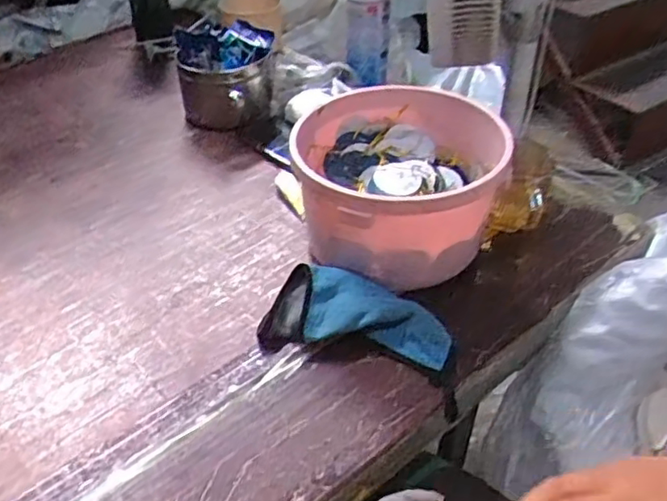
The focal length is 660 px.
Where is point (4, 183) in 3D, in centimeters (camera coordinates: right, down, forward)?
(-44.9, -9.2, 90.3)

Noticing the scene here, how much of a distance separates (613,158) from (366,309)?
1693 mm

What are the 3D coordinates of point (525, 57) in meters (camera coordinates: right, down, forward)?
(0.301, -0.302, 1.039)

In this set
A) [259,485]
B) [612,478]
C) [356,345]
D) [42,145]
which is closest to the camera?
[612,478]

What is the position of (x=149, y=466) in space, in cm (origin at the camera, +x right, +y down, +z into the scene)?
(-15.4, 18.1, 55.6)

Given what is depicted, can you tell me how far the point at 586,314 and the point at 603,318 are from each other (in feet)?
0.055

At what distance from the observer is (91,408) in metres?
0.606

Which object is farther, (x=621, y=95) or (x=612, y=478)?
(x=621, y=95)

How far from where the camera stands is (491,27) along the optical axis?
936 mm

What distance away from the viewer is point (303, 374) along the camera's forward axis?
0.622m

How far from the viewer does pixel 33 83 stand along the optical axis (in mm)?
1170

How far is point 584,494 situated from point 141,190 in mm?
681

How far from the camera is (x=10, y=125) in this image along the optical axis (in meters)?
1.081

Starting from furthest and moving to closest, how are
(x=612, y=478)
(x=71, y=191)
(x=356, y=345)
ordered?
(x=71, y=191), (x=356, y=345), (x=612, y=478)

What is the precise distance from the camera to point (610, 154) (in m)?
2.073

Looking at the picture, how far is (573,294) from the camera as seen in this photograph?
2.236 feet

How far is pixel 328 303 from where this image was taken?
653 mm

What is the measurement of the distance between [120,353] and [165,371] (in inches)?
2.13

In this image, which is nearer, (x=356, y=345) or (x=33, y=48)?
(x=356, y=345)

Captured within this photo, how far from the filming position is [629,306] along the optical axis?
0.666m

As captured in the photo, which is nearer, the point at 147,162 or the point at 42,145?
the point at 147,162

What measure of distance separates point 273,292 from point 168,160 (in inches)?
12.57

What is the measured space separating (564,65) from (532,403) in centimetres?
142.5
